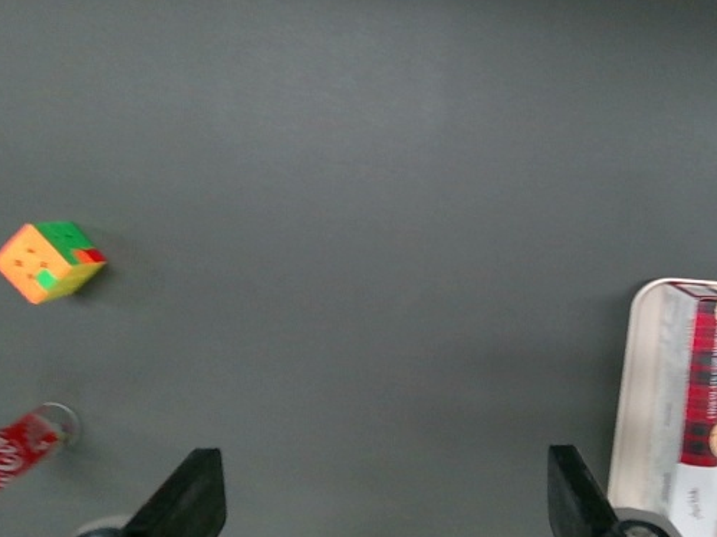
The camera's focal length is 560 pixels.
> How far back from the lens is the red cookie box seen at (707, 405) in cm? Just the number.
46.7
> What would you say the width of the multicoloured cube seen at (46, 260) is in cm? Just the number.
8.0
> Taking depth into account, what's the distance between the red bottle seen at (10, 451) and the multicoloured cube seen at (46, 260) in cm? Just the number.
18.9
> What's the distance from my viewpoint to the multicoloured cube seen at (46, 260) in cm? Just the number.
52.1
